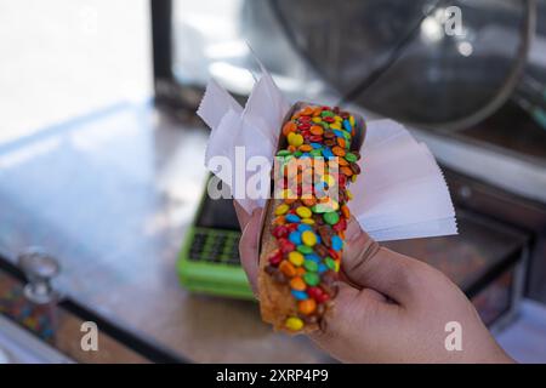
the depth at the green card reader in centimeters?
113.9 centimetres

